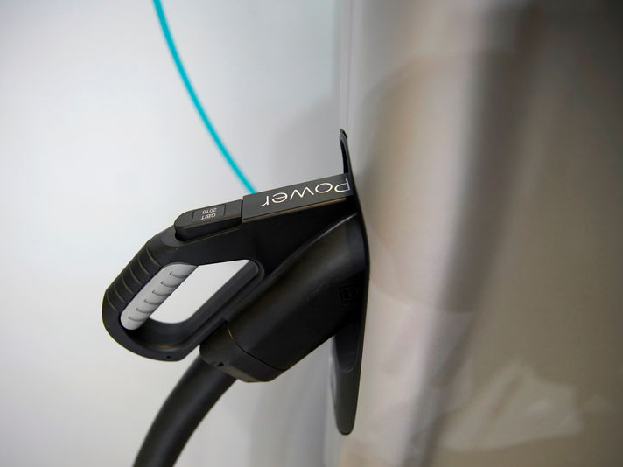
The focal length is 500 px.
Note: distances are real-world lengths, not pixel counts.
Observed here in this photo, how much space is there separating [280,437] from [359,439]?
1.14ft

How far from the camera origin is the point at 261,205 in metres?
0.29

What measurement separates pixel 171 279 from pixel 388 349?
15cm

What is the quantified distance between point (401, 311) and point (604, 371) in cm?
9

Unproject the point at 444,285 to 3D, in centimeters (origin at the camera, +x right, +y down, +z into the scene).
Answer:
(6, 2, 21)

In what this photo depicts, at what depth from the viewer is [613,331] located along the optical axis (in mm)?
198

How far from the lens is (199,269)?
0.53 meters

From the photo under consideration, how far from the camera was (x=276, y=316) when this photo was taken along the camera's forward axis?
0.96ft

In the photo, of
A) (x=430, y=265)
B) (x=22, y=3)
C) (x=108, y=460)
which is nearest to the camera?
(x=430, y=265)

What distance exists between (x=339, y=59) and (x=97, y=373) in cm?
43

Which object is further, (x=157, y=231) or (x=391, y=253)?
(x=157, y=231)

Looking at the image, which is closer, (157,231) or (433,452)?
(433,452)

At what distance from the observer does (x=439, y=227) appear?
0.20 meters

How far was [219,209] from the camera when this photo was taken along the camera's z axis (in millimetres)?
304

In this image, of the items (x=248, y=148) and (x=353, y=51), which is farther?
(x=248, y=148)

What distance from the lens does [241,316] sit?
309 mm

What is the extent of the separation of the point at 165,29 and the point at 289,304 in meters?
0.28

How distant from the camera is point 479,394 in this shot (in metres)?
0.23

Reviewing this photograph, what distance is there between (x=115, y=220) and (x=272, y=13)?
0.83 feet

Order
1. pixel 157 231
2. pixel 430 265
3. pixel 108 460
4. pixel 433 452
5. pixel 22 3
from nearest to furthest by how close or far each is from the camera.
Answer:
pixel 430 265, pixel 433 452, pixel 22 3, pixel 157 231, pixel 108 460

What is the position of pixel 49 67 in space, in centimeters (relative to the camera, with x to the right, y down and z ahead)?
(-24, -15, 46)

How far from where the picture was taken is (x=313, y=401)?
0.60m

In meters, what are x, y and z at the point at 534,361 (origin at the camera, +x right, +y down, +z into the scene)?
(0.10, 0.06, 0.21)
